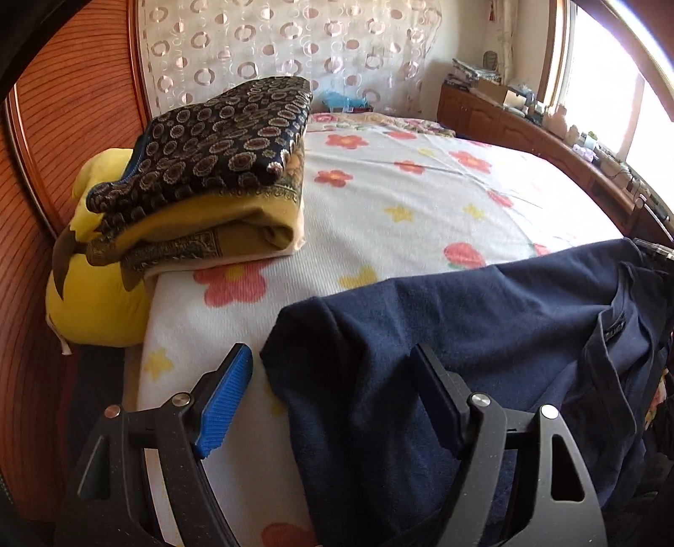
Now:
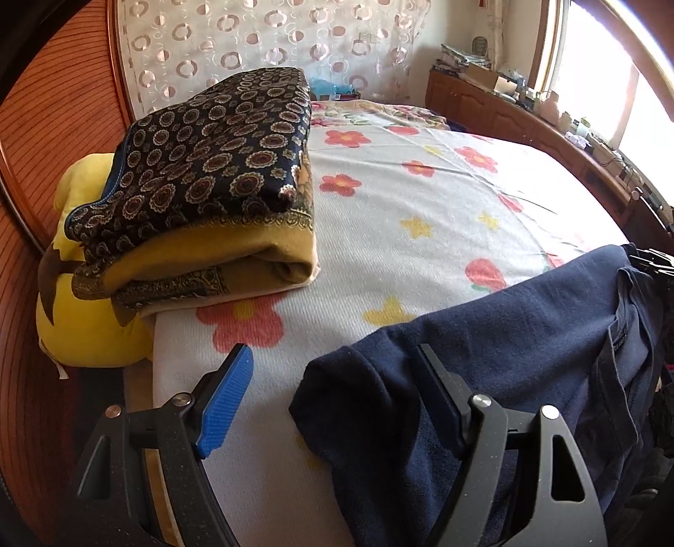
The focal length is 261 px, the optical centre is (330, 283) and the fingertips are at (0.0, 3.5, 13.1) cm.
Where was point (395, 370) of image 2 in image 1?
[356, 319]
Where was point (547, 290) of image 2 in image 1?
[530, 272]
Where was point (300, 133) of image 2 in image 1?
[294, 127]
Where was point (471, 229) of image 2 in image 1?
[454, 218]
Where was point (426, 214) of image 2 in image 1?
[410, 204]
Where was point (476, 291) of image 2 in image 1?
[452, 268]
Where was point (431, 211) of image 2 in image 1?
[416, 201]
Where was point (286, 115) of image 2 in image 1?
[283, 113]
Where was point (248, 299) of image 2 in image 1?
[239, 263]
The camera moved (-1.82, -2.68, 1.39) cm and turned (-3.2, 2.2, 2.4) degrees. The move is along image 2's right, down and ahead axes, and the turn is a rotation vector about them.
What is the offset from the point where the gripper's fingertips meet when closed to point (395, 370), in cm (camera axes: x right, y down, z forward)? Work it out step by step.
Same point in image 1: (356, 319)
Lens distortion: small
With the camera's turn undone = (356, 319) rotated by (3.2, -2.2, -2.4) degrees = (347, 303)
Disparity in y = 303 − 370 = -67 px
Pixels from centre = 303 − 283 = 20 px
Depth = (focal length × move down − pixels from centre × move ahead) / disparity = (261 × (-2.68) − 20 × 1.39) / (-67) = (-699.48 − 27.8) / (-67) = -727.28 / (-67) = 10.9 cm
Right of the camera ≈ 2.9 cm
Down from the camera ≈ 3.8 cm
From the fingertips = (right, down, depth) − fingertips = (2.9, 3.8, 10.9) − (0.0, 3.5, 13.1) = (2.9, 0.3, -2.2) cm
Is that point where the fingertips would close? maybe
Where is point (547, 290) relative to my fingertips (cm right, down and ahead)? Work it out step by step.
Same point in image 1: (530, 272)
Lens distortion: too large to triangulate
Estimated depth ≈ 13.9 cm
Right of the camera ≈ 15.6 cm
Down from the camera ≈ 0.5 cm
From the fingertips = (right, down, depth) − fingertips = (15.6, 0.5, 13.9) − (0.0, 3.5, 13.1) = (15.6, -3.0, 0.8) cm
Is that point where the fingertips would close? no
